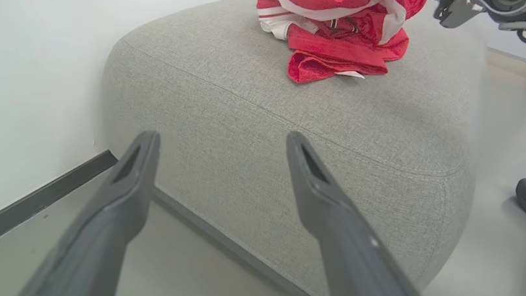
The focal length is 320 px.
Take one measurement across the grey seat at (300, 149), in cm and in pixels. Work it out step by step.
Real size ≈ 54.6 cm
Edge pixels: (103, 130), (476, 166)
Size in pixels = √((476 − 103)² + (166 − 130)²) = 375 px
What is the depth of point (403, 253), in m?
0.34
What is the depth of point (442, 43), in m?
0.57
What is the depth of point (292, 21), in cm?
45.0
